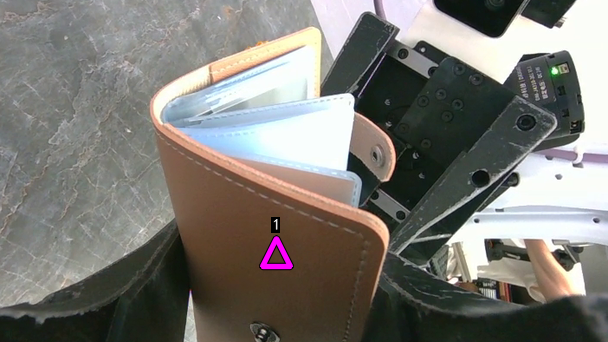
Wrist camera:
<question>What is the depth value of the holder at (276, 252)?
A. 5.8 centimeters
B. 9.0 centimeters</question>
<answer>B. 9.0 centimeters</answer>
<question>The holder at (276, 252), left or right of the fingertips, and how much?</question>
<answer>Right: 0.4 centimeters.</answer>
